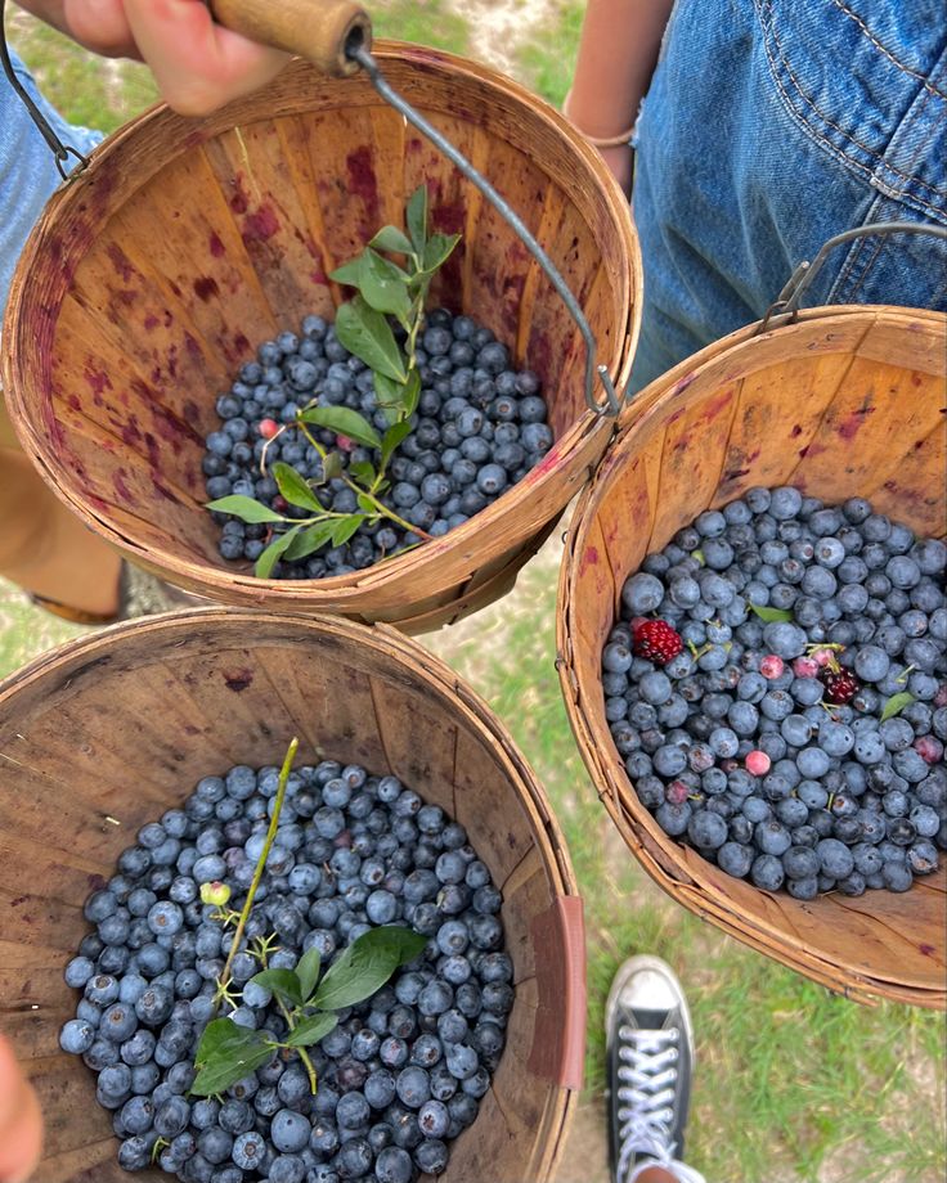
- how far past the green leaf at pixel (367,966) is the leafy sprig at pixel (389,386), depth-wise
[A] 9 cm [B] 15 cm
- A
- Please tell me the depth of the green stem at pixel (260,859) as seen from the camera.
[A] 46 cm [B] 85 cm
- A
- Camera-wise, the spot at pixel (73,677) or the spot at pixel (923,729), which is closer?
[A] the spot at pixel (73,677) [B] the spot at pixel (923,729)
- A
- From this vantage point, how far off is the pile of blueberries at pixel (422,468)?
[A] 28 cm [B] 52 cm [C] 94 cm [D] 16 cm
- B
- Distance of the spot at pixel (934,435) from the lens?
[A] 13 cm [B] 49 cm [C] 26 cm
- B
